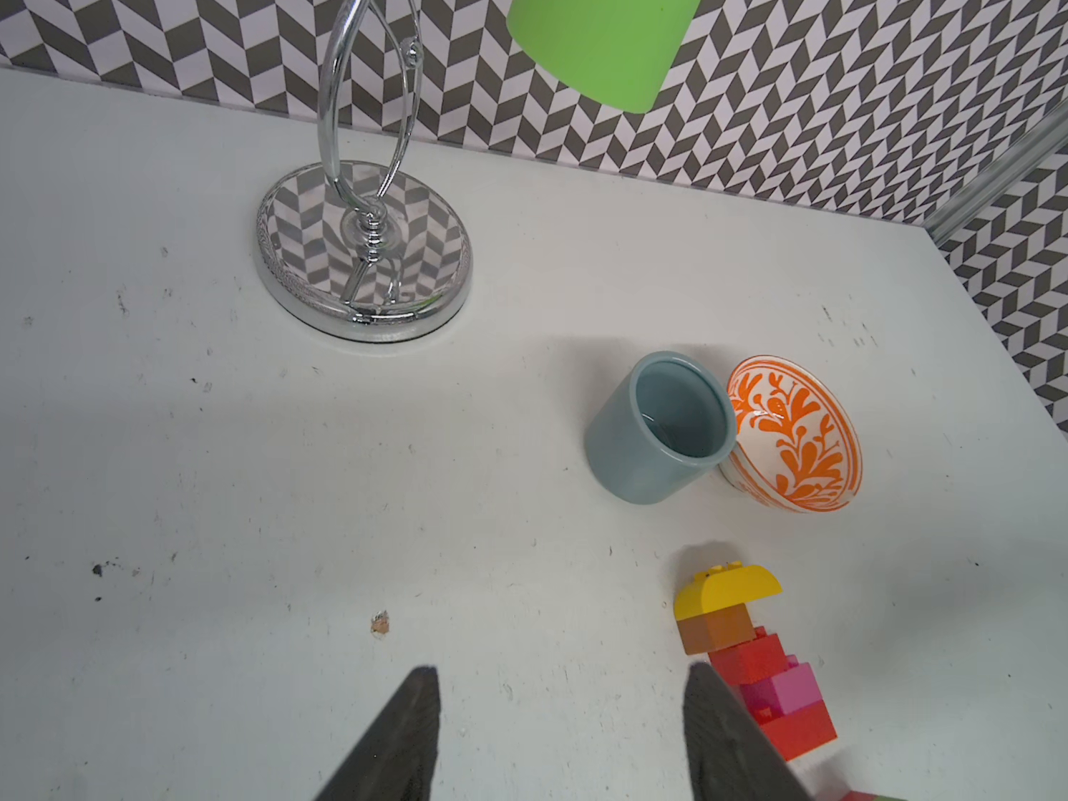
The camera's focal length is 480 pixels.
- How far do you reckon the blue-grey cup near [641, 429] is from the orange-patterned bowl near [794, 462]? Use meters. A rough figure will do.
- Approximately 0.18 m.
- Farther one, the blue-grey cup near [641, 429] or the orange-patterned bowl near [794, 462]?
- The orange-patterned bowl is the more distant one.
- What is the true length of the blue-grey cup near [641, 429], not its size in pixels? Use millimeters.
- Somewhere around 98 mm.
